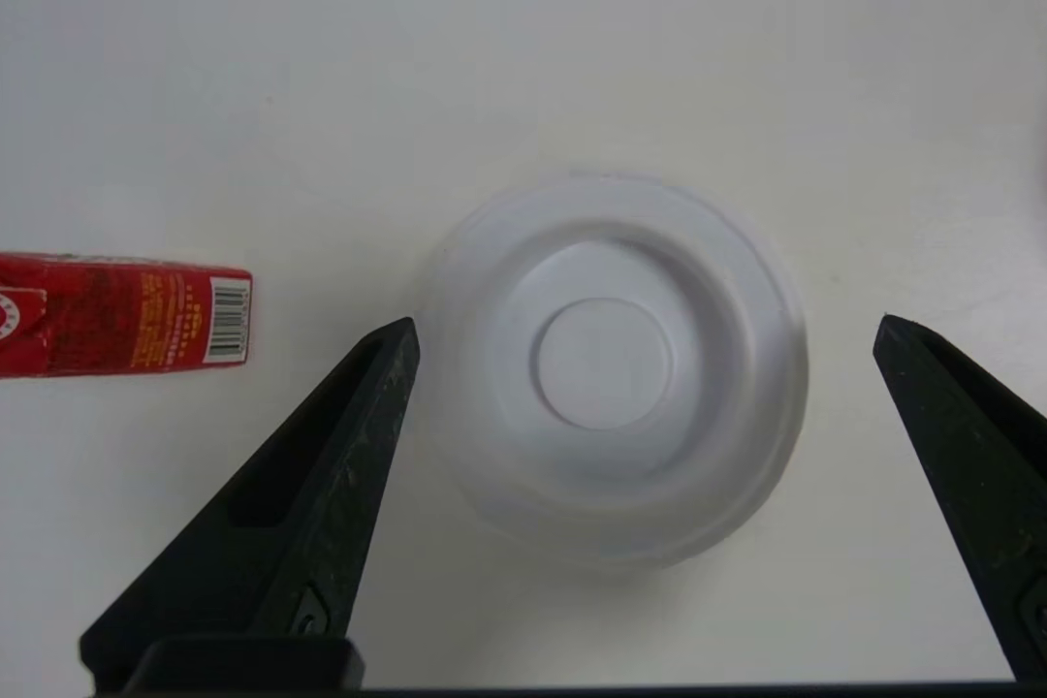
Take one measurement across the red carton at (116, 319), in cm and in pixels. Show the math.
True size: about 3.2 cm
Endpoints: (116, 258), (116, 374)
Size in pixels = 374 - 258 = 116 px
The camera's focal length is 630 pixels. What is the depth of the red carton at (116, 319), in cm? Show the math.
Distance = focal length * true size / size in pixels = 630 * 3.2 / 116 = 17.4 cm
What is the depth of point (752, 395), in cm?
17.9
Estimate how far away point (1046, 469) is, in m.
0.09
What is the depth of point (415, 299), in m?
0.21
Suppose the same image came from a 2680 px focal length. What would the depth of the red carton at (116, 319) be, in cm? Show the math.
Distance = focal length * true size / size in pixels = 2680 * 3.2 / 116 = 73.9 cm
